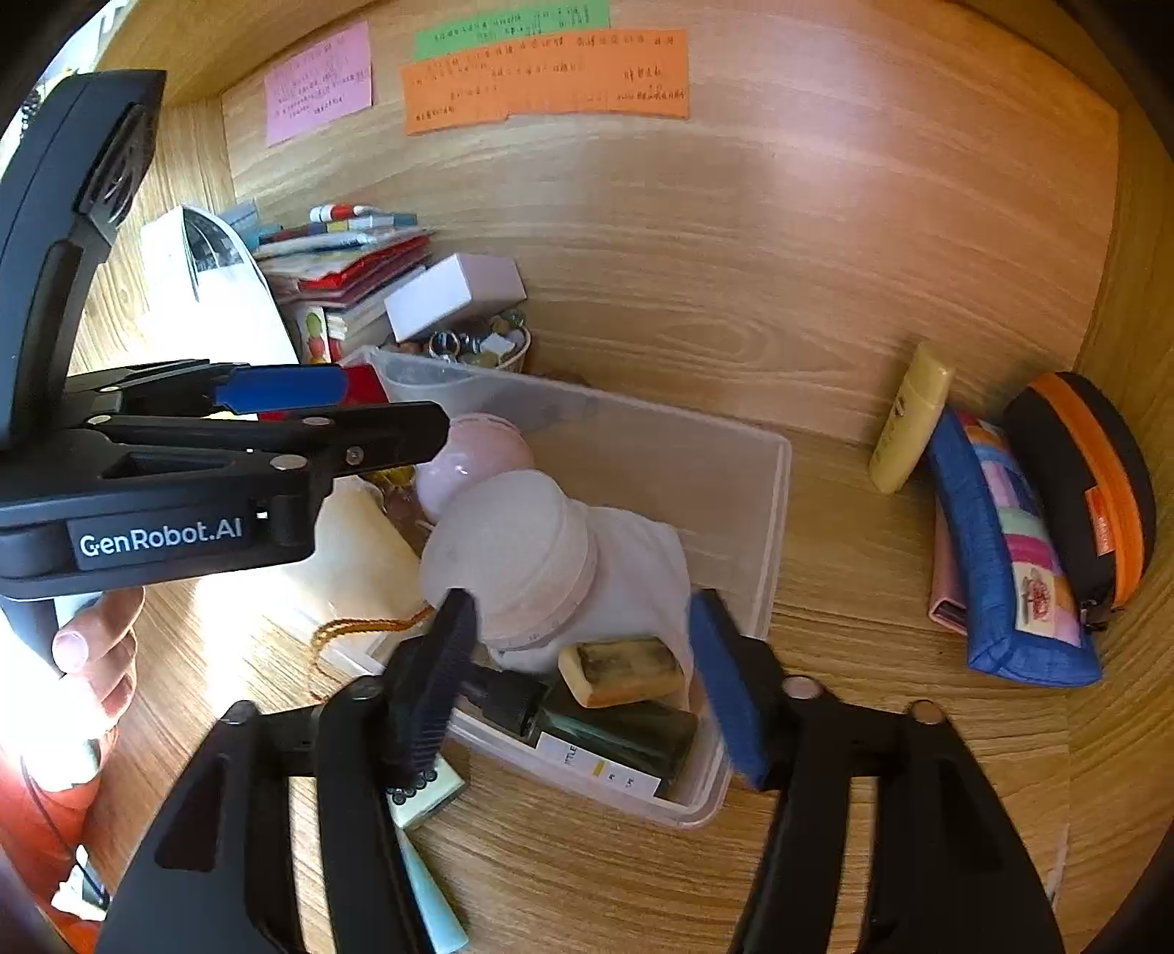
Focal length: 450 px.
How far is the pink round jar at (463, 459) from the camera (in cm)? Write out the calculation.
Real size ~ 5.6 cm
Edges: (415, 486), (517, 429)
Size in the image = sqrt((517 - 415)**2 + (486 - 429)**2) = 117 px
Distance = focal length * real size / size in the image = 450 * 5.6 / 117 = 21.5 cm
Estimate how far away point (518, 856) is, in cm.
12.7
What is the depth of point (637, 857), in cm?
12.6
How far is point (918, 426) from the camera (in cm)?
21.6
